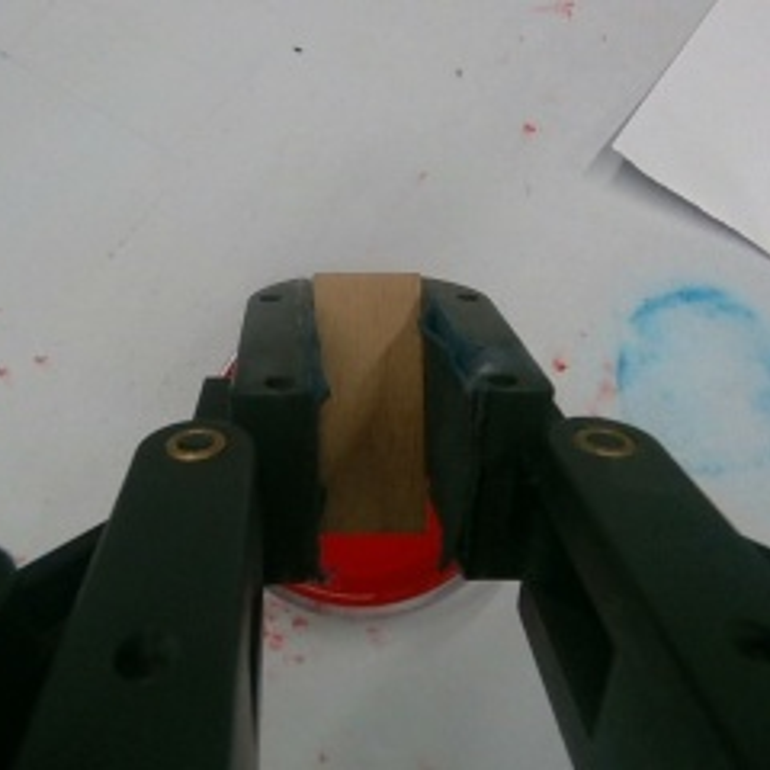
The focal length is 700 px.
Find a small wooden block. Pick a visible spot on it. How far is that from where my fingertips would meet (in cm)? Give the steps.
Where the fingertips would meet: pixel (358, 355), depth: about 10.8 cm
Small wooden block: pixel (370, 418), depth: about 10.0 cm
Ahead = object depth - fingertip depth = 10.0 - 10.8 = -0.8 cm
Right of the fingertips: about 0.1 cm
Down from the fingertips: about 0.9 cm
Straight-line distance = sqrt(ahead^2 + right^2 + down^2) = sqrt((-0.8)^2 + 0.1^2 + 0.9^2) = 1.2 cm
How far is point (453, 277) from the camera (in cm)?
19.2
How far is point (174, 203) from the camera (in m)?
0.209
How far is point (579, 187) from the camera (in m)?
0.194
